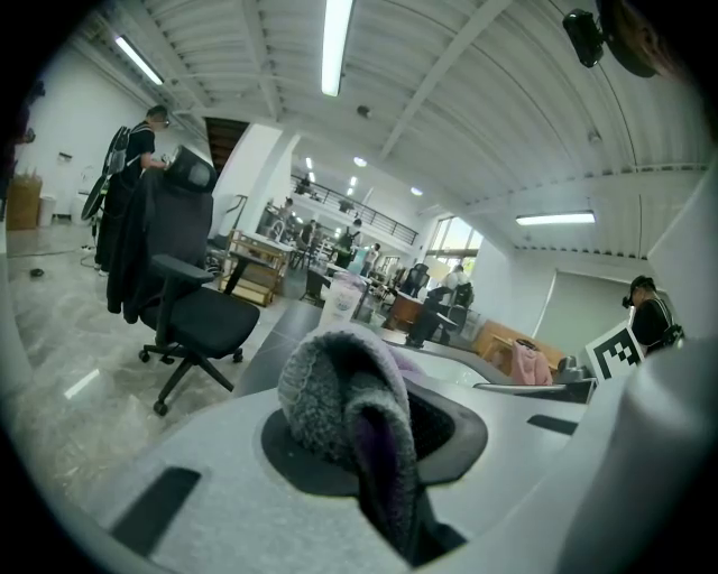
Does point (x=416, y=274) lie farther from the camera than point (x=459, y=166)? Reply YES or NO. YES
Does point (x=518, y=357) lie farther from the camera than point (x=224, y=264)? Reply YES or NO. NO
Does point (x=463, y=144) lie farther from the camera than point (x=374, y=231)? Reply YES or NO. NO
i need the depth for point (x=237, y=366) 0.96m
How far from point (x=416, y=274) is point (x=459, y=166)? 2.07m
